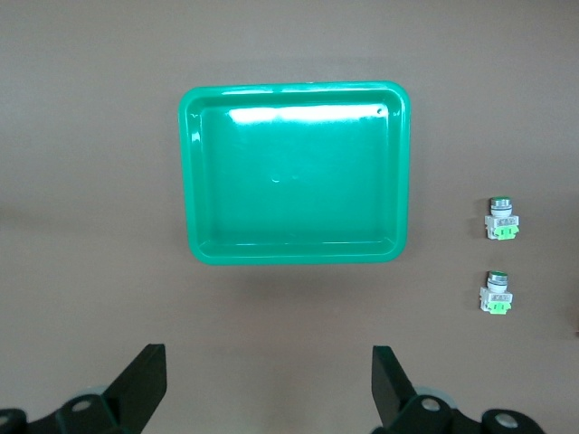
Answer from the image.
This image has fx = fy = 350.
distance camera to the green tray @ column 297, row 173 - 21.3 inches.
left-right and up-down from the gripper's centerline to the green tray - Right: 0.7 inches, up: 4.0 inches.
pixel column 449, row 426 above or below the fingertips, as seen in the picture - Below.
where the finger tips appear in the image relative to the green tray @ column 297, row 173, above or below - Below.
